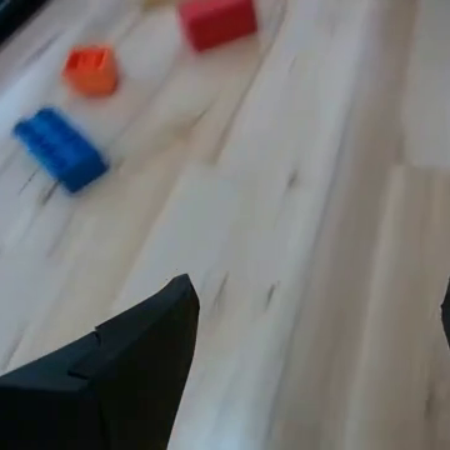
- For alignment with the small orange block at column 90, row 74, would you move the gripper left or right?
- left
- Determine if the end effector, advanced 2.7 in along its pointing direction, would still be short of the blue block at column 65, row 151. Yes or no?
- yes
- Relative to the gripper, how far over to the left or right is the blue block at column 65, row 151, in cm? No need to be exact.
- 15 cm to the left
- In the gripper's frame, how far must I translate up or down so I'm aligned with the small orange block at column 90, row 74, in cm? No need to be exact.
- 6 cm up
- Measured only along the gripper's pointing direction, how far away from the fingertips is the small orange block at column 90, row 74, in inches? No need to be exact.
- 9 in
